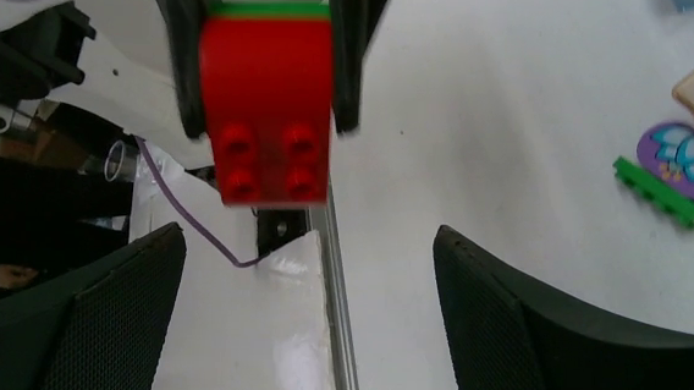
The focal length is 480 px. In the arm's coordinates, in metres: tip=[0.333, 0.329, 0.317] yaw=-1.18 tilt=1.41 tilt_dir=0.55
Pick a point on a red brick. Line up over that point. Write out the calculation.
Red brick: at (268, 113)
Spot straight below the gripper: (619, 335)
Gap right in the picture ~ 0.024 m (measured parallel to the ground, though from here the point appears left of the landing spot)
Gap up in the picture ~ 0.016 m
Picture right, in the arm's axes = (cos(yaw), sin(yaw)) = (cos(-1.18), sin(-1.18)) = (0.381, -0.925)
Picture up, in the arm's axes = (-sin(yaw), cos(yaw)) = (0.925, 0.381)
Move = gap right * picture right + gap up * picture up = 0.024 * (0.381, -0.925) + 0.016 * (0.925, 0.381) = (0.024, -0.016) m
Goal = tip + move = (0.333, 0.329) + (0.024, -0.016) = (0.357, 0.313) m
Distance to move = sqrt(0.024**2 + (-0.016)**2) = 0.029 m
Lined up before the move (within 0.02 m)? 0.029 >= 0.02, so no
